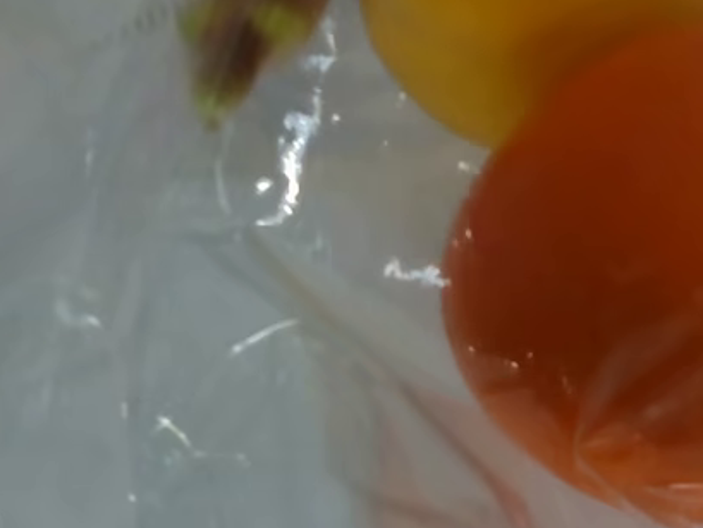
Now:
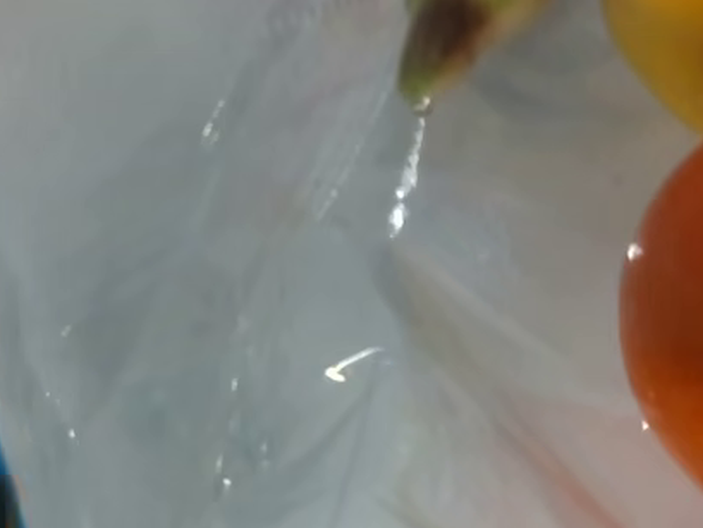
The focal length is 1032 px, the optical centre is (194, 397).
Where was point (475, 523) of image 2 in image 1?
out of view
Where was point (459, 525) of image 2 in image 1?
out of view
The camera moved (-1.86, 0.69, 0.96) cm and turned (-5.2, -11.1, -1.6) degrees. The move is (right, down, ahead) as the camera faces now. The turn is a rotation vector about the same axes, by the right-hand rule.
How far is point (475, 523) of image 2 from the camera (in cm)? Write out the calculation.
Same point in image 1: out of view, so can't triangulate
Depth by eye ~ 26.1 cm
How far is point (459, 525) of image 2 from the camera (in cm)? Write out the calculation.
Same point in image 1: out of view, so can't triangulate
Depth by eye ~ 26.3 cm
